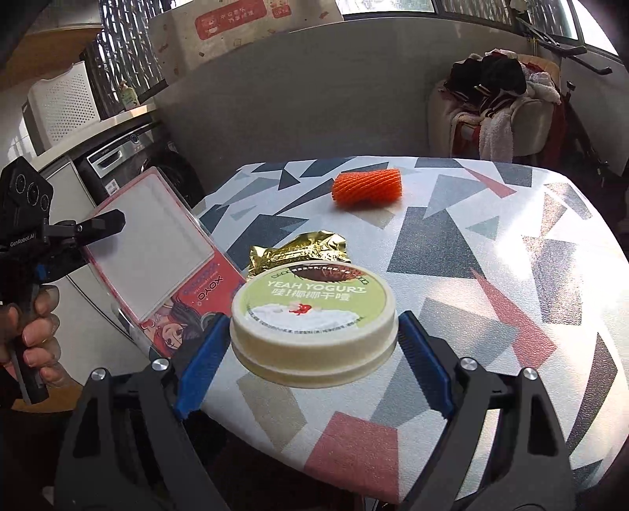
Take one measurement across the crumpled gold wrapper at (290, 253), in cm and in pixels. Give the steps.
Real size ≈ 13.1 cm
Edges: (249, 260), (346, 245)
Size in pixels = √((346 - 249)² + (260 - 245)²) = 98 px
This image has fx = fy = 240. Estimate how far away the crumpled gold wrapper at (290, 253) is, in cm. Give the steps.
Distance = focal length · real size / size in pixels = 240 · 13.1 / 98 = 32.1 cm
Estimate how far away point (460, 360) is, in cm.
7.0
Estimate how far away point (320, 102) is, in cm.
102.2
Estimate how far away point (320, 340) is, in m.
0.083
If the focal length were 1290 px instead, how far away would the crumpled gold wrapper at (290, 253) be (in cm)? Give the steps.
Distance = focal length · real size / size in pixels = 1290 · 13.1 / 98 = 172.4 cm
